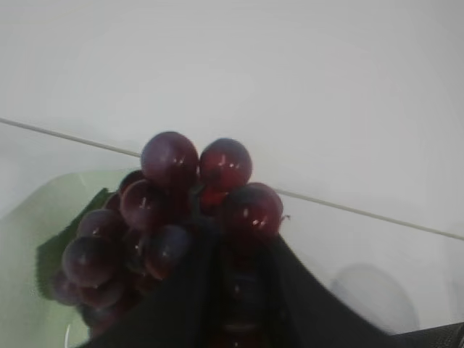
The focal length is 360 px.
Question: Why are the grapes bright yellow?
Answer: They aren't yellow; they're dark red-purple.

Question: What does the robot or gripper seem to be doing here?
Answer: It seems to be picking up or placing a bunch of grapes at a pale green dish.

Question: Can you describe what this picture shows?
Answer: A bunch of dark red-purple grapes is seen close up with a pale green dish and a white background, with dark gripper parts at the bottom of the view.

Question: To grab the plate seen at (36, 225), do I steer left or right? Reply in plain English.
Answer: Measured against the claw, the plate seen at (36, 225) lies left.

